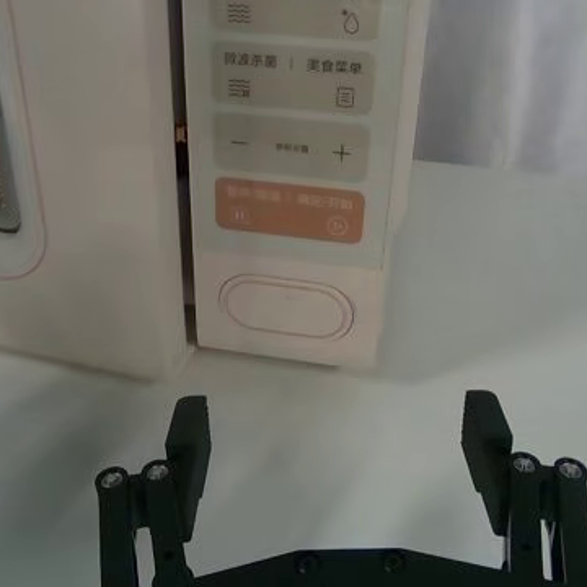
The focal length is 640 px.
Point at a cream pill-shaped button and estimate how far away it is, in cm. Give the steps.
Pixel: (286, 305)
Endpoints: (220, 299), (352, 315)
Apparent size = sqrt((352 - 220)^2 + (315 - 299)^2) = 133 px
True size: about 5.7 cm
Distance = focal length * true size / apparent size = 640 * 5.7 / 133 = 27.4 cm
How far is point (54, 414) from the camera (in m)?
0.269
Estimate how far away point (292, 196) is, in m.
0.249
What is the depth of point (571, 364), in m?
0.313
